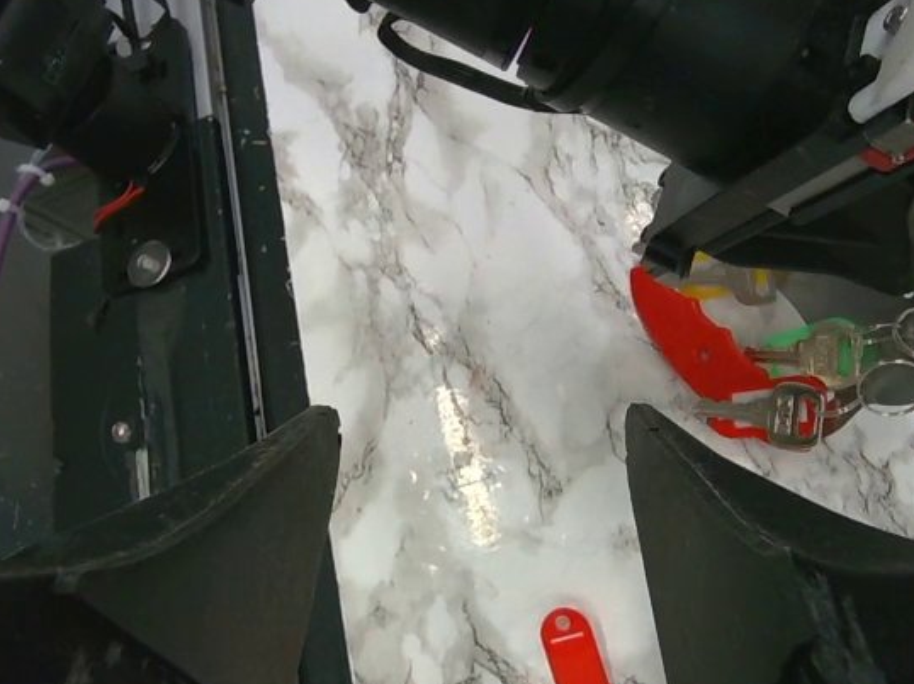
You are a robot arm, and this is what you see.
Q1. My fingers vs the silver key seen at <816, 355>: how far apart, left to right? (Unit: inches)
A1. 4.9in right.

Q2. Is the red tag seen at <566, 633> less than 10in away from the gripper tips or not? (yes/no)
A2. Yes.

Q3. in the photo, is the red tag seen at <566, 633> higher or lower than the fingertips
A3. Lower.

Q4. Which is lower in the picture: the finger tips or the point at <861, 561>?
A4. The point at <861, 561>.

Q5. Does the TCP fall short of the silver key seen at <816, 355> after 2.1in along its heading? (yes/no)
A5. Yes.

